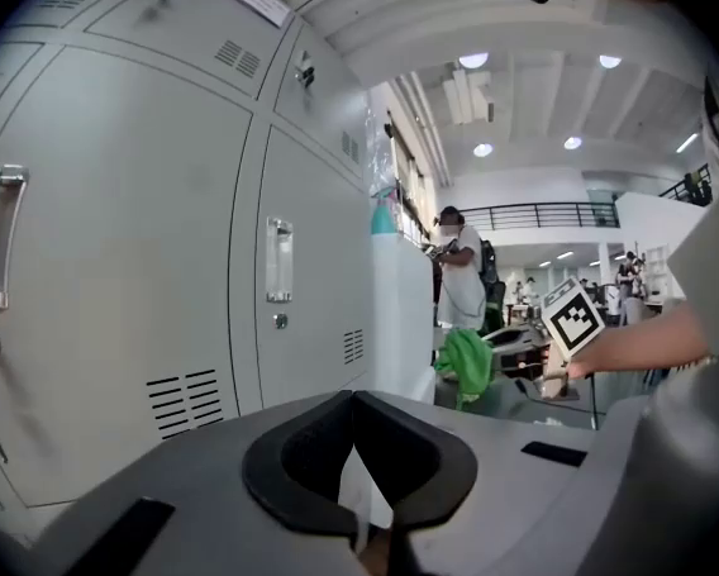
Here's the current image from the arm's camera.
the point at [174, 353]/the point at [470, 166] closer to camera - the point at [174, 353]
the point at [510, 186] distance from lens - 4.71 metres
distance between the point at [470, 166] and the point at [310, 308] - 7.24 metres
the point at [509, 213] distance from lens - 4.84 metres
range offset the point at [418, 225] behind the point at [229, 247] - 3.96 metres
